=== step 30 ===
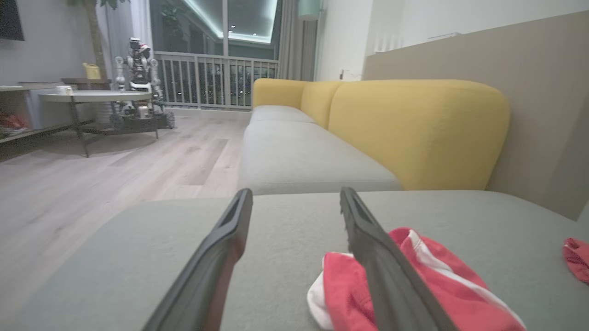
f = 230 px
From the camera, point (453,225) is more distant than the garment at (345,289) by 0.20 metres.
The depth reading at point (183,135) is 2.53 metres.
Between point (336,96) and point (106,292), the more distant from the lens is point (336,96).
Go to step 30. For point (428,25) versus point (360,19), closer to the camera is point (428,25).
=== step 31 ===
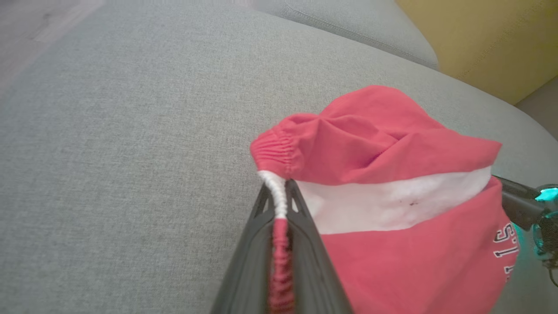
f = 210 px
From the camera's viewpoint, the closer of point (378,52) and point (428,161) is point (428,161).
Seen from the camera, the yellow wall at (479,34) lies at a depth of 0.58 metres.
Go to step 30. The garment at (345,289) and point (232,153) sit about 1.94 metres from each other.
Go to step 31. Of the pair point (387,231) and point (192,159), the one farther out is point (192,159).
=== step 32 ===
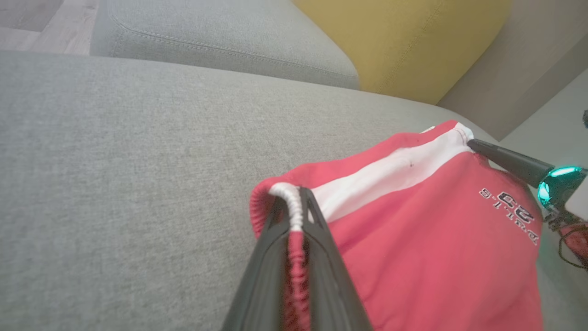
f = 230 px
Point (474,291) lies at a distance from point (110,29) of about 0.51 metres.
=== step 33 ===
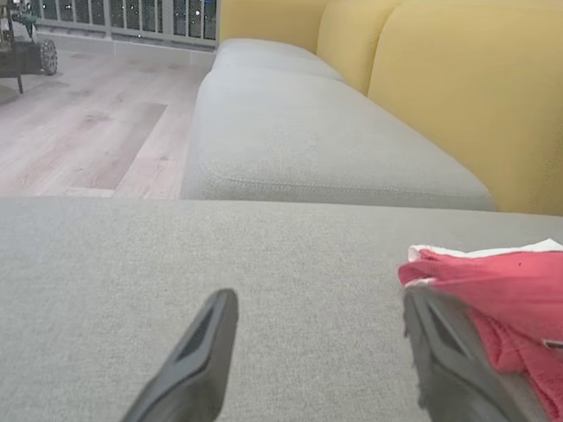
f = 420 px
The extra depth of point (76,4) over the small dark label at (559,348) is 3.54 metres.
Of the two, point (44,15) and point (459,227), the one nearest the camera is point (459,227).
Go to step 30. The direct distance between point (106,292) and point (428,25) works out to 2.09 metres.
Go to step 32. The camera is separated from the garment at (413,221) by 0.14 metres.
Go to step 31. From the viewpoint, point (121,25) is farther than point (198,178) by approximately 0.08 metres.
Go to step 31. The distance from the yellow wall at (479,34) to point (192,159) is 0.86 metres.
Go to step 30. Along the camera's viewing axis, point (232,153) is 2.04 metres out.
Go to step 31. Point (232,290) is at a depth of 0.05 metres.
